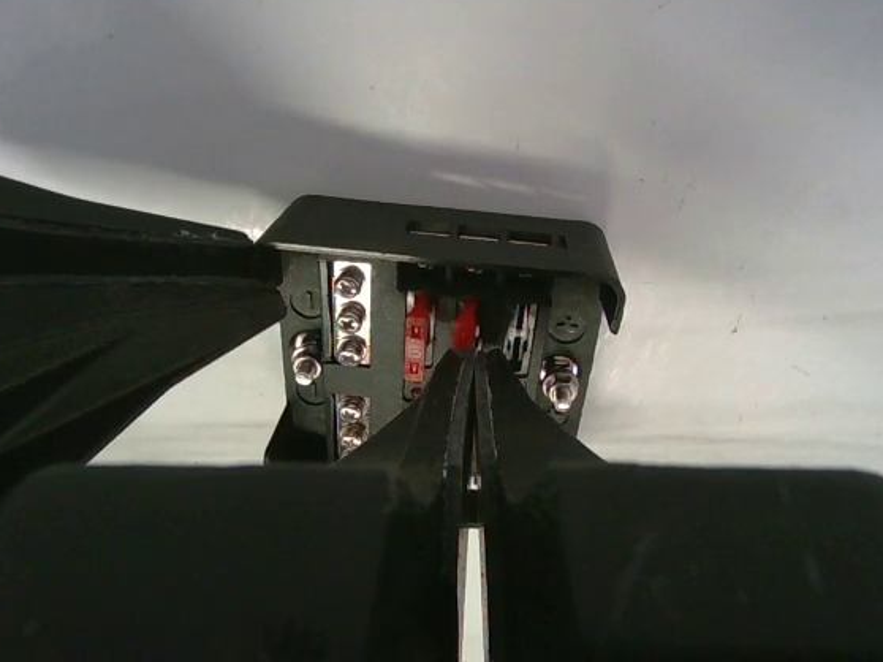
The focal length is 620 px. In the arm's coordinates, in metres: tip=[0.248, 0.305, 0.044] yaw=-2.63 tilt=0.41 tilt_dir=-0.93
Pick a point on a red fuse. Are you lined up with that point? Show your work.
Red fuse: at (420, 320)
Spot straight below the gripper: (465, 339)
Error right in the picture ≈ -0.010 m
Error up in the picture ≈ 0.007 m
Picture right, in the arm's axes = (cos(yaw), sin(yaw)) = (cos(-2.63), sin(-2.63)) = (-0.872, -0.490)
Picture up, in the arm's axes = (-sin(yaw), cos(yaw)) = (0.490, -0.872)
Move = error right · picture right + error up · picture up = -0.010 · (-0.872, -0.490) + 0.007 · (0.490, -0.872) = (0.012, -0.001) m
Target = tip + move = (0.248, 0.305) + (0.012, -0.001) = (0.260, 0.304) m
Length of the move = √(0.012² + (-0.001)²) = 0.012 m
Lined up (within 0.02 m)? 0.012 < 0.02, so yes
